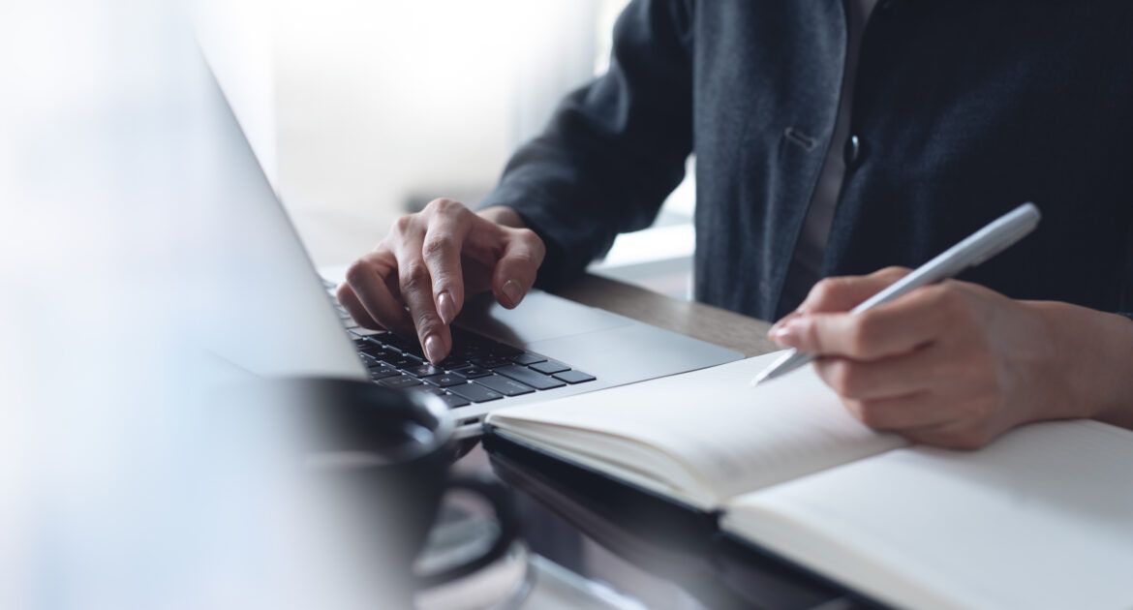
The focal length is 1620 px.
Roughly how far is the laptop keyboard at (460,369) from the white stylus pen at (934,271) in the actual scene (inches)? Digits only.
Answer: 8.5
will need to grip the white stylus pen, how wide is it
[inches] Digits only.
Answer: 0.3
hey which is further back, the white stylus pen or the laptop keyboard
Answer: laptop keyboard
